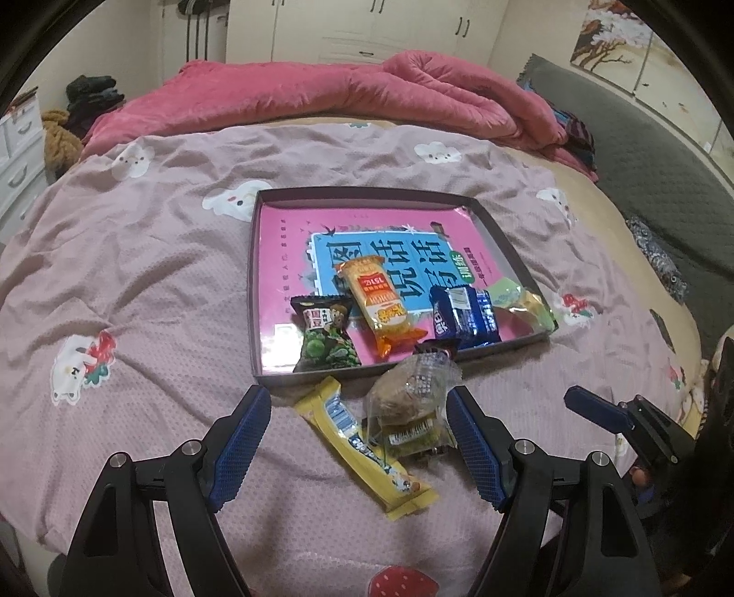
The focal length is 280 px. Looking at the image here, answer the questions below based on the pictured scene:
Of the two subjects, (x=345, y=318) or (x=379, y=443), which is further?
(x=345, y=318)

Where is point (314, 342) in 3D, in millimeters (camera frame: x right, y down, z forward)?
(-34, 20, 201)

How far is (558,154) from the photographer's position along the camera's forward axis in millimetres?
940

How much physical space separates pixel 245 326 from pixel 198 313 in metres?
0.049

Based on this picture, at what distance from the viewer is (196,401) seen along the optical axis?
167mm

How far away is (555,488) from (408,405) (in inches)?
4.28

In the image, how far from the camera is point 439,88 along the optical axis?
0.701 metres

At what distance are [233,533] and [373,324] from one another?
189mm

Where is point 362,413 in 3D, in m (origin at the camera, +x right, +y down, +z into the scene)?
(0.001, 0.075, 0.205)

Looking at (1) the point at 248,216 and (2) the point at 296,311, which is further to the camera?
(1) the point at 248,216

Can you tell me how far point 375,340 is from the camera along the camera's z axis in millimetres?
240

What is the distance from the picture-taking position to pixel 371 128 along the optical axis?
466 millimetres

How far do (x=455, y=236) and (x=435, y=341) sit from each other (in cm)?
21.1

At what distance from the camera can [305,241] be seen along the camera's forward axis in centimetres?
29.5

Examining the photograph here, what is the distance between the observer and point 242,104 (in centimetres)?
45.7

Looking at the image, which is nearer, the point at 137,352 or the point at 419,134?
the point at 137,352

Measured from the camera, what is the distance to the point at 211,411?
6.61 inches
